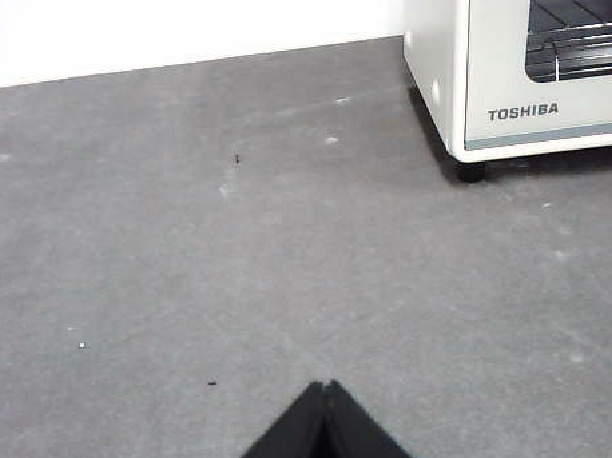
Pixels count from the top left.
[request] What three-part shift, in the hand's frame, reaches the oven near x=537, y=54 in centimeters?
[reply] 11.8 cm to the right / 6.9 cm up / 25.8 cm forward
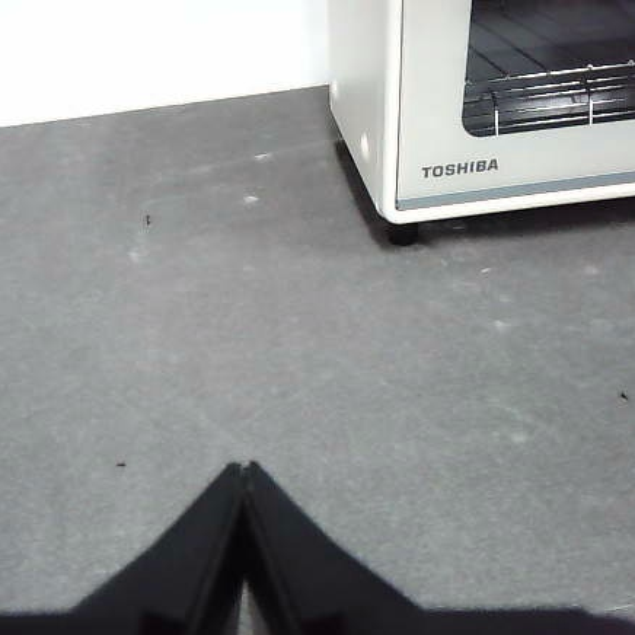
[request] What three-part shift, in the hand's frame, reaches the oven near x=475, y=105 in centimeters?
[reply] 11.8 cm to the right / 6.9 cm up / 25.7 cm forward
